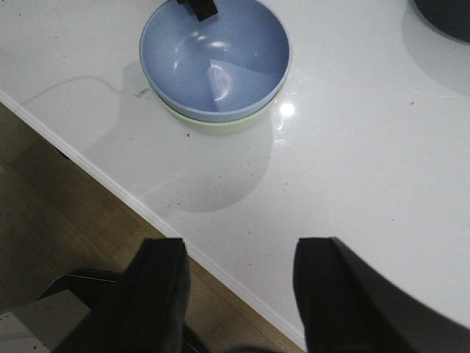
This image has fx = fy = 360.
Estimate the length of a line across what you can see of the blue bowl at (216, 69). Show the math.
Real size: about 13.5 cm
Edges: (140, 61), (289, 61)
Size in the image = 289 - 140 = 149 px
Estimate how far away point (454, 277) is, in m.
0.325
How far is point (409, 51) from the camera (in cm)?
42.6
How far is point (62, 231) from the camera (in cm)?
114.9
